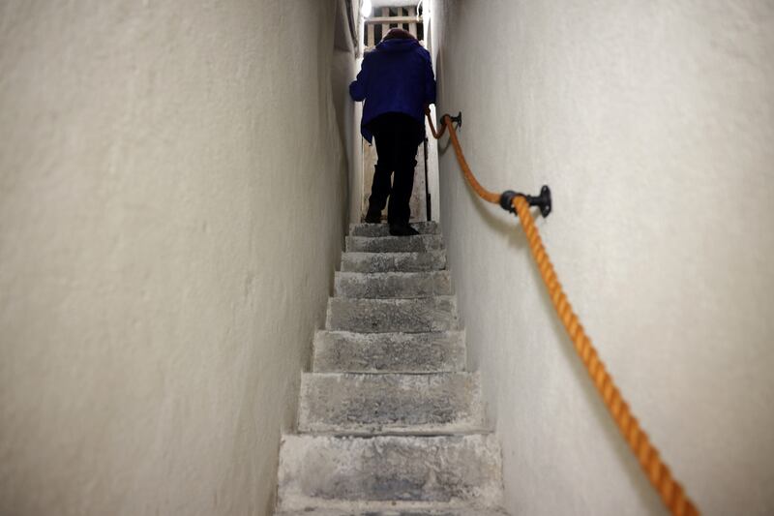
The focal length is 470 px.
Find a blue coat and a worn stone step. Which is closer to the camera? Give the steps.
Blue coat: at (394, 81), depth ≈ 314.4 cm
Worn stone step: at (392, 511), depth ≈ 162.5 cm
Depths: 162.5 < 314.4
Closer: worn stone step
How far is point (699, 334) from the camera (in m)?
0.888
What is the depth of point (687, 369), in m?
0.904
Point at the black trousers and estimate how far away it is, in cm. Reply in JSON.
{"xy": [397, 162], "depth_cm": 330.8}
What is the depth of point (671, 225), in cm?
92.7
